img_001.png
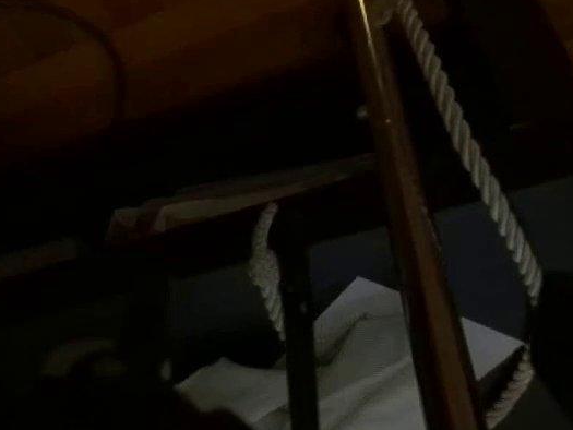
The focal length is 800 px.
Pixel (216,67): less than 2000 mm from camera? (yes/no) Yes.
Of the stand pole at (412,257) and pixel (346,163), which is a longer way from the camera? Pixel (346,163).
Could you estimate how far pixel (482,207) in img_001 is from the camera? Around 450 mm.
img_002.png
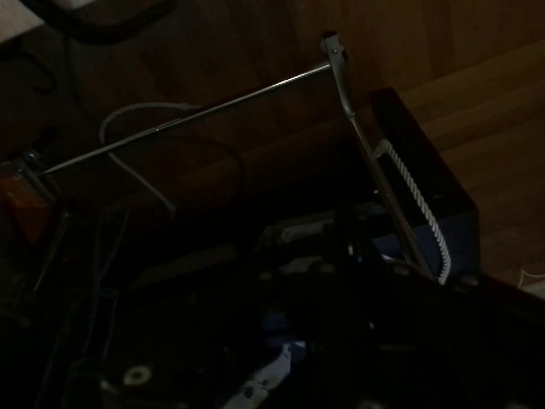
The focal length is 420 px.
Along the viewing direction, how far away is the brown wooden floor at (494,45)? Around 952 mm.
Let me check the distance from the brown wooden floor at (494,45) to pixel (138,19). Around 944 mm.
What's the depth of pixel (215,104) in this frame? Around 869 mm.
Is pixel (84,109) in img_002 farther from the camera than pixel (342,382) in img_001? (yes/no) Yes.
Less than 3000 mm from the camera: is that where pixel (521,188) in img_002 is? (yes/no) Yes.
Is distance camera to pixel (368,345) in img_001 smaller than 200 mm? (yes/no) No.
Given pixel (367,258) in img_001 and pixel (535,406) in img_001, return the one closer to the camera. Pixel (367,258) in img_001.
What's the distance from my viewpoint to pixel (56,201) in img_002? Around 1016 mm.
